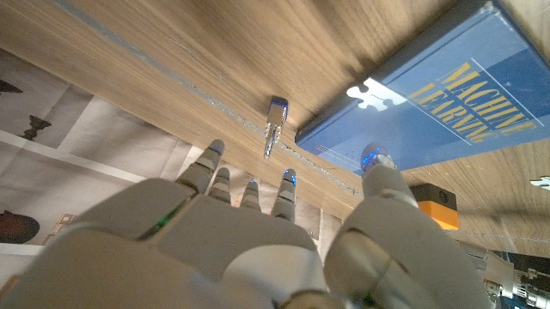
> Estimate the camera's range to the spot at x=134, y=160.
(A) 46 centimetres
(B) 398 centimetres
(C) 95 centimetres
(D) 194 centimetres
(A)
> Compute the depth of the spot at x=381, y=130 in camera coordinates.
(A) 23 centimetres
(B) 13 centimetres
(A)
> What's the camera depth reading for the spot at x=119, y=134?
(A) 20 centimetres
(B) 68 centimetres
(C) 45 centimetres
(D) 30 centimetres
(C)
> What's the difference between how far the spot at x=49, y=192 is and how far the spot at x=296, y=38 is from the camera?
(A) 19 centimetres
(B) 10 centimetres
(C) 39 centimetres
(A)
> What depth does the camera see the spot at x=211, y=81 at?
(A) 15 centimetres
(B) 50 centimetres
(C) 27 centimetres
(D) 90 centimetres
(C)
> Tell me the distance from the viewpoint to the spot at x=291, y=32.
(A) 18 centimetres
(B) 10 centimetres
(A)
> I need the actual distance from the spot at x=119, y=134 to the spot at x=296, y=38, not the on-screen one.
(A) 149 centimetres
(B) 84 centimetres
(C) 48 centimetres
(C)
> If you measured straight from the spot at x=211, y=81 to the spot at x=134, y=160 with a ruler, what would you get?
(A) 17 centimetres
(B) 125 centimetres
(C) 33 centimetres
(D) 64 centimetres
(C)
